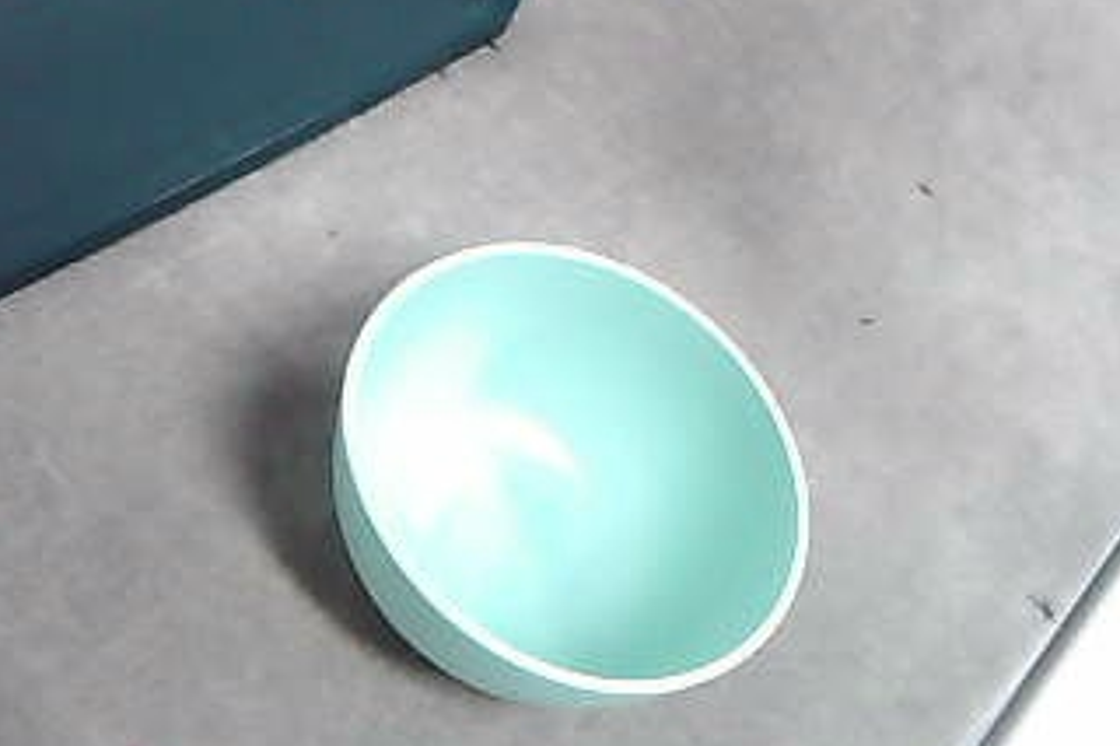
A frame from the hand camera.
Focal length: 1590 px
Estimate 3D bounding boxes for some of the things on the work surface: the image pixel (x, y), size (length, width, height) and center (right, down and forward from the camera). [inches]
mint green bowl: [558, 478]; [4.9, 4.6, 2.1]; [-0.1, 1.3, 15.8] in

